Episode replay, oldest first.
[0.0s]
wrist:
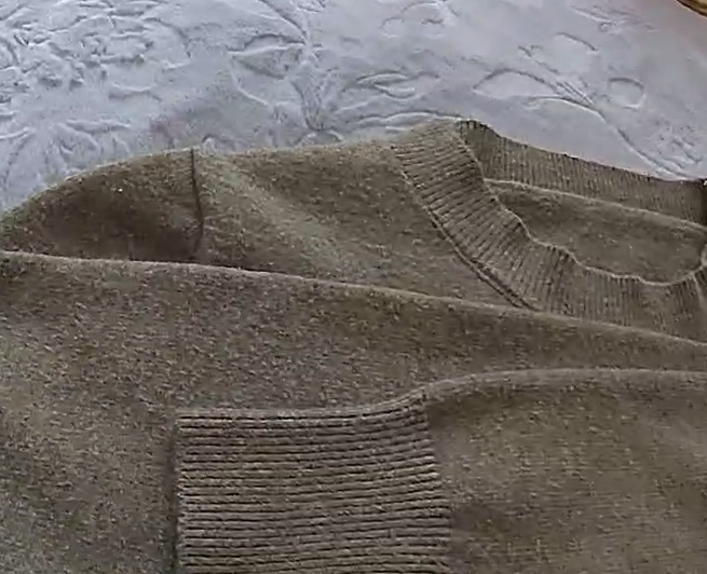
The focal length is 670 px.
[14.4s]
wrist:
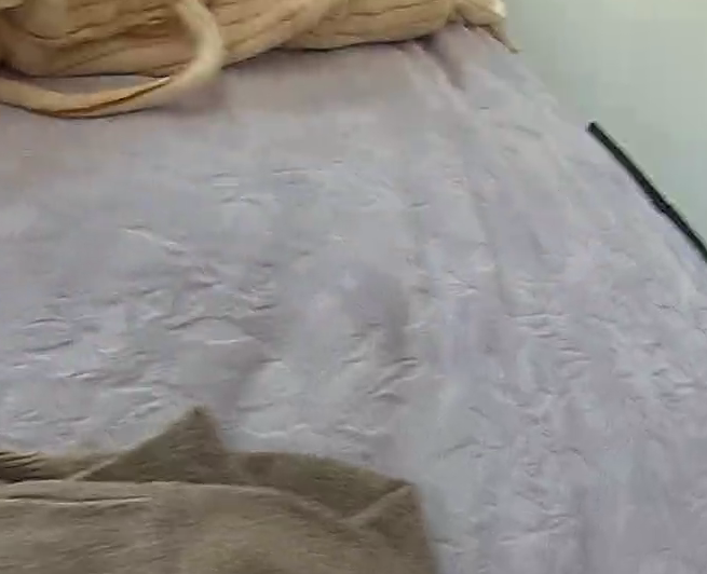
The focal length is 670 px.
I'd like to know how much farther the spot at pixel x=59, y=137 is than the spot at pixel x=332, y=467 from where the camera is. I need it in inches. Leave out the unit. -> 4.3
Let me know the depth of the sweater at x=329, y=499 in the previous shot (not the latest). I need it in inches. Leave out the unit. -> 7.1
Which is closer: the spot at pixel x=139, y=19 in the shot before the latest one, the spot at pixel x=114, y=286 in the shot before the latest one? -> spot at pixel x=114, y=286 in the shot before the latest one
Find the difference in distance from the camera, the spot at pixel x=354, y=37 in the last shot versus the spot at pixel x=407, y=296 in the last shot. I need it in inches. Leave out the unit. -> 8.6
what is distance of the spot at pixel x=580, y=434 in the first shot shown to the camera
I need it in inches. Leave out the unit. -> 8.4
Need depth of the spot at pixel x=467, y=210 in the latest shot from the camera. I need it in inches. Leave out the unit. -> 18.8
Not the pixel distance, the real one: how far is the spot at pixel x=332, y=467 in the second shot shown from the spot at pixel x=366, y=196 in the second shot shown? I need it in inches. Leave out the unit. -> 8.5
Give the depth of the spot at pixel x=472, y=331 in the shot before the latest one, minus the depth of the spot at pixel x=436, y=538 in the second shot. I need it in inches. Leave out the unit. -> -2.6
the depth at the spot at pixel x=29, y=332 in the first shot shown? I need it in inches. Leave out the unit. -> 7.6
